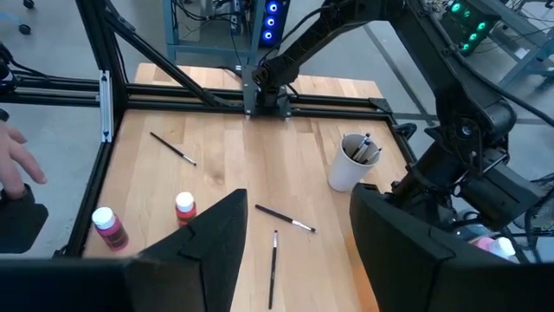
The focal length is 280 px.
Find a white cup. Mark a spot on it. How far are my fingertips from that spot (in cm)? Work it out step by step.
Where the fingertips would meet: pixel (302, 201), depth ~ 10.9 cm
White cup: pixel (349, 172), depth ~ 57.6 cm
Ahead = object depth - fingertip depth = 57.6 - 10.9 = 46.7 cm
Right of the fingertips ~ 14.1 cm
Down from the fingertips ~ 1.9 cm
Total distance = sqrt(ahead**2 + right**2 + down**2) = sqrt(46.7**2 + 14.1**2 + 1.9**2) = 48.8 cm
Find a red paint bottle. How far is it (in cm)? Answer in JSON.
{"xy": [108, 225], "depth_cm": 41.7}
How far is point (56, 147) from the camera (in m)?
1.51
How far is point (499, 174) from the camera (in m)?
0.34
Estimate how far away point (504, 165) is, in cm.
35.2
